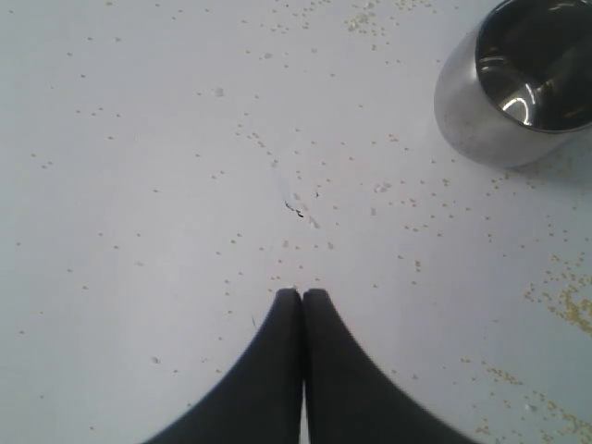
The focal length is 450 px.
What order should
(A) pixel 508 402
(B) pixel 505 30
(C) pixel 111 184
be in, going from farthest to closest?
(C) pixel 111 184, (A) pixel 508 402, (B) pixel 505 30

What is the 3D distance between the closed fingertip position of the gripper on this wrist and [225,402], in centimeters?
5.2

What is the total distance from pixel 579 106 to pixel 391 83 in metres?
0.102

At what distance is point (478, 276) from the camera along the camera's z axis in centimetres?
26.3

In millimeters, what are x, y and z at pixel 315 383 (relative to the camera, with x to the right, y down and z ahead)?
(3, 30, 75)

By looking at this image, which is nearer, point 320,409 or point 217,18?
point 320,409

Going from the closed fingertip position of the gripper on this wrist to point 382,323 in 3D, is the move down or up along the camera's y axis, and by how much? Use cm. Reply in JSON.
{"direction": "down", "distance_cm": 3.8}

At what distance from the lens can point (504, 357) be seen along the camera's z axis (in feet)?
0.841

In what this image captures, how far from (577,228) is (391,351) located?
0.128 metres

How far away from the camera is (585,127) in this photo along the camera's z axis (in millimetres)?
194

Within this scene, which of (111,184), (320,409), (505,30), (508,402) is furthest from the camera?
(111,184)

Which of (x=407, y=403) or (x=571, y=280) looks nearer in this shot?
(x=407, y=403)

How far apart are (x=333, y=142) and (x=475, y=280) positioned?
4.53 inches

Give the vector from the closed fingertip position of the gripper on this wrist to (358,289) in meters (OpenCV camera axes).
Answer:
(0.035, 0.019, 0.145)

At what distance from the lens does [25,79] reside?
0.962 ft

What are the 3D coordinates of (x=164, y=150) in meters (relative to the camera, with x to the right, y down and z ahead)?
(-0.081, -0.032, 0.282)

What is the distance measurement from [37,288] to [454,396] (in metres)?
0.249

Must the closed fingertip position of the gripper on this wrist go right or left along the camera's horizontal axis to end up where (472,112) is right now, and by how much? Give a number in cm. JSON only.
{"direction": "right", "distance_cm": 8.0}

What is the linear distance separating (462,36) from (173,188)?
20.1 cm

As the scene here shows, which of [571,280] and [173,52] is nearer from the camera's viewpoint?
[571,280]

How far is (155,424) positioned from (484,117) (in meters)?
0.238

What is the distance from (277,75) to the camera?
11.26 inches

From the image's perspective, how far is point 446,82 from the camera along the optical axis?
0.231 meters

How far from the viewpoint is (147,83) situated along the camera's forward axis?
289 millimetres

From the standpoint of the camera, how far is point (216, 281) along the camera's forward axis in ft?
0.884

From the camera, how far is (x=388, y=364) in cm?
25.8

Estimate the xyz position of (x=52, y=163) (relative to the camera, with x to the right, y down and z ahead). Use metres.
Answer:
(-0.150, -0.024, 0.284)
